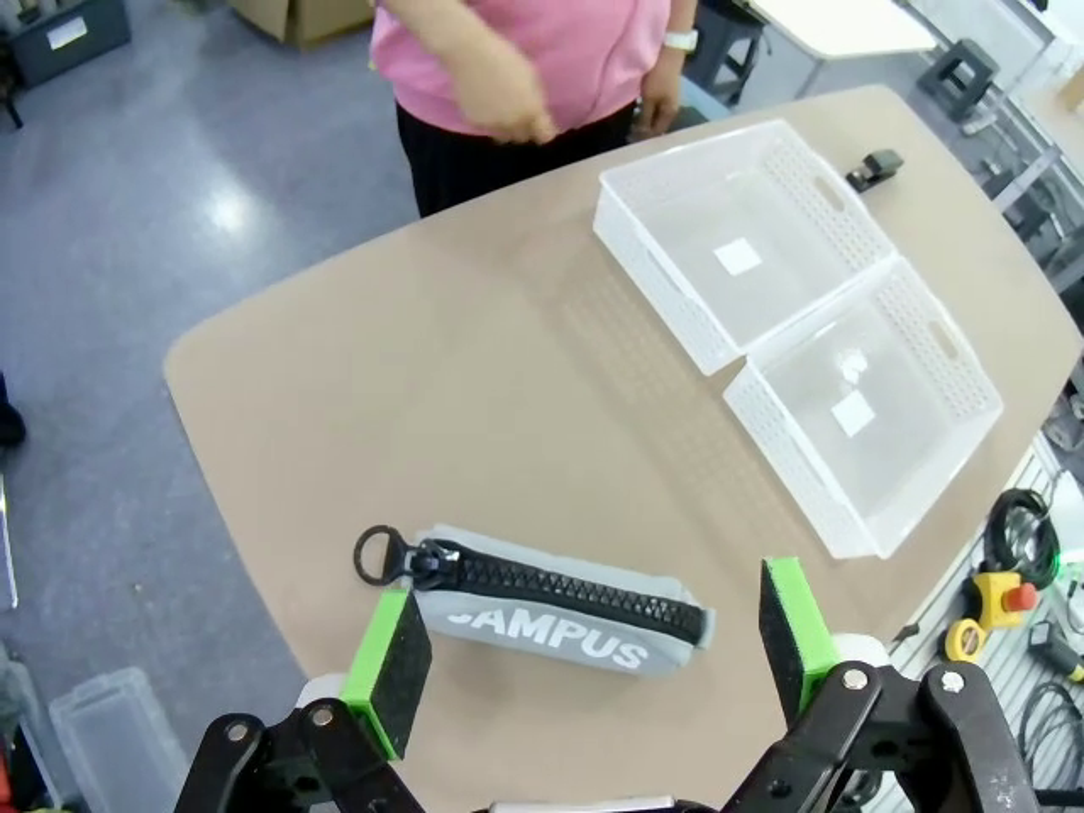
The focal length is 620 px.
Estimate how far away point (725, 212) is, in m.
0.654
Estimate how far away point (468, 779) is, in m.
0.406
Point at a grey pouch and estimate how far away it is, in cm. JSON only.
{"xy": [483, 588], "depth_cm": 37.4}
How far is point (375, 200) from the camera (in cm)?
166.5
